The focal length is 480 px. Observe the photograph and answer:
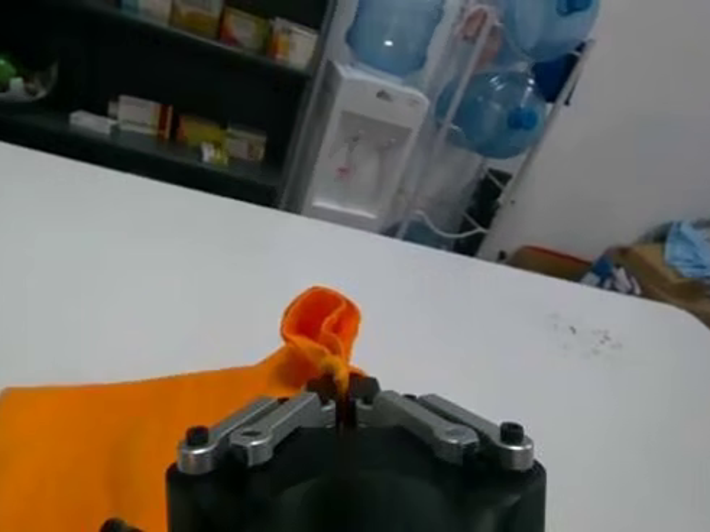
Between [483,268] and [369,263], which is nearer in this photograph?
[369,263]

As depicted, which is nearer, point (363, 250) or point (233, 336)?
point (233, 336)

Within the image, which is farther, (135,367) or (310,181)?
(310,181)

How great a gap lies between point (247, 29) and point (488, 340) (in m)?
1.361

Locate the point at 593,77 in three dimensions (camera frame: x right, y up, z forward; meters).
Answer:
(0.909, 0.722, 1.917)

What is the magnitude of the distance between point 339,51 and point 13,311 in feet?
4.716

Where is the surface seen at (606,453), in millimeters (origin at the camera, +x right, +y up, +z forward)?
(242, -181, 479)

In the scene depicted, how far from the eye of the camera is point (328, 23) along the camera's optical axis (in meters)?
1.578

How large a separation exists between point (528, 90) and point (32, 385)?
1588mm

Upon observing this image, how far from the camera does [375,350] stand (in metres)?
0.485

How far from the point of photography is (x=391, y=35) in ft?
4.734

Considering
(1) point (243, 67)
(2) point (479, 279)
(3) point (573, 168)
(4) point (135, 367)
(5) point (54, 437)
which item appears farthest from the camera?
(3) point (573, 168)

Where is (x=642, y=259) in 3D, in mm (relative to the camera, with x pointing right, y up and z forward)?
(1239, 27, 2171)

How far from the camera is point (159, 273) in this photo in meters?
0.466

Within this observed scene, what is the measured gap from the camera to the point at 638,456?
493mm

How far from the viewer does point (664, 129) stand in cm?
207.5

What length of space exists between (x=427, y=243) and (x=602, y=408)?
4.541ft

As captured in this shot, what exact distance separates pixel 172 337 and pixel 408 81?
135.8 cm

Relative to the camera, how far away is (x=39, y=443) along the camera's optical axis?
26.1 centimetres

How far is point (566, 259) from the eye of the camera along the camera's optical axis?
229.6 cm

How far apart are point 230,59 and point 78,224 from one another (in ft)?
4.297

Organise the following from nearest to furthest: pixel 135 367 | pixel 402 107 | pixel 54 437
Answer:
pixel 54 437
pixel 135 367
pixel 402 107

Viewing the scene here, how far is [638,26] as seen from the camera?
6.042 feet
